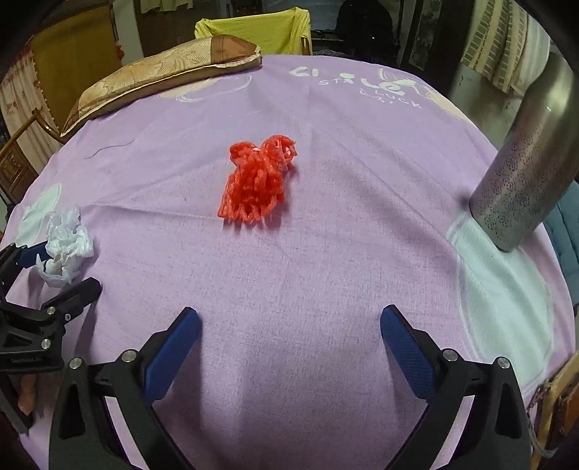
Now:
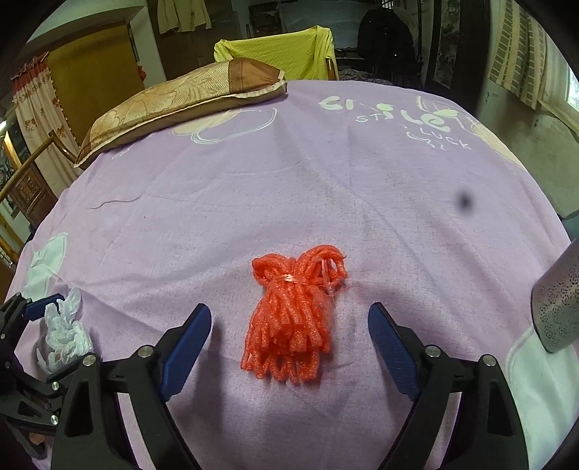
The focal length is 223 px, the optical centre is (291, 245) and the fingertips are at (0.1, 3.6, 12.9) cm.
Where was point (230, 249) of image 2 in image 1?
[212, 155]
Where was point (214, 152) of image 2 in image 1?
[197, 106]
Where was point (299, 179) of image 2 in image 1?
[266, 116]
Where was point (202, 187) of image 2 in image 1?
[188, 127]
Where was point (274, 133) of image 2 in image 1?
[248, 91]
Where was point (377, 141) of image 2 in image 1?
[333, 95]
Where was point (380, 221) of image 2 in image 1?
[325, 135]
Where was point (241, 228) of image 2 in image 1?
[220, 144]
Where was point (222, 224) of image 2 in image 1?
[206, 144]
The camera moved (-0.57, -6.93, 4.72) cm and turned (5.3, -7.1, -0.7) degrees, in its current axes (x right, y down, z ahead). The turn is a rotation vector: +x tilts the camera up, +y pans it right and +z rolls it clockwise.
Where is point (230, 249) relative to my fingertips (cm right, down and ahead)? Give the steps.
Match in image 1: (212, 155)
Lens distortion: too large to triangulate
Estimated depth ≈ 15.5 cm
Right of the camera = (x - centre x) × depth / focal length = (230 - 291) × 15.5 / 223 = -4.2 cm
Down from the camera = (y - centre y) × depth / focal length = (249 - 245) × 15.5 / 223 = 0.3 cm
Offset = (right, down, depth) - fingertips = (-4.2, 0.3, 15.5) - (0.1, 3.6, 12.9) = (-4.3, -3.3, 2.6) cm
If I closed now, would that point be between the fingertips? no
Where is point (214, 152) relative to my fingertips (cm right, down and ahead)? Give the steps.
Match in image 1: (197, 106)
Lens distortion: too large to triangulate
Estimated depth ≈ 25.9 cm
Right of the camera ≈ -10.0 cm
Down from the camera ≈ -12.1 cm
Offset = (right, down, depth) - fingertips = (-10.0, -12.1, 25.9) - (0.1, 3.6, 12.9) = (-10.1, -15.7, 13.0) cm
If I closed now, would that point be between the fingertips? no
